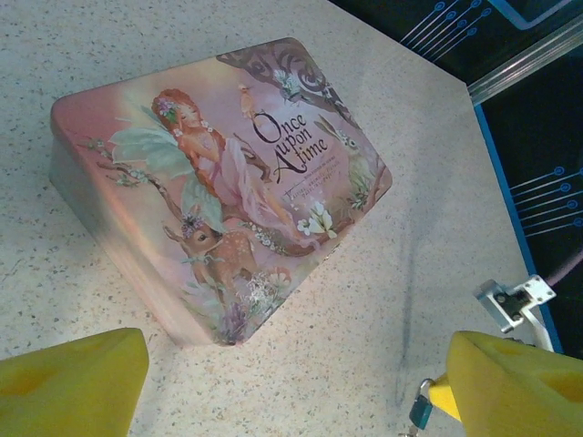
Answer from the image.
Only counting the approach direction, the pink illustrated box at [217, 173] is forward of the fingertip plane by sixteen centimetres.
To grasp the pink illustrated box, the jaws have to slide left.
